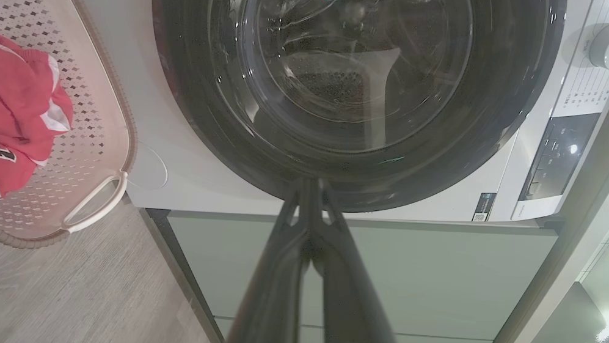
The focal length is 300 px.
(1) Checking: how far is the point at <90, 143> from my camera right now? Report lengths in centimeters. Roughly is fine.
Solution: About 47 centimeters
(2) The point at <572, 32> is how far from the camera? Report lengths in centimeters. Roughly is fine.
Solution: About 35 centimeters
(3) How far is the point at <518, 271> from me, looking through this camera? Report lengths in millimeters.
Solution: About 597 millimeters
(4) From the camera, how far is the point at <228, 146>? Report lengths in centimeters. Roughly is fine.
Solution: About 47 centimeters
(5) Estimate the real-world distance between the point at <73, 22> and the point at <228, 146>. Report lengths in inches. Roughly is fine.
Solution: About 10 inches
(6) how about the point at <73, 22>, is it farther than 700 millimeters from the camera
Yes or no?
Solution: No
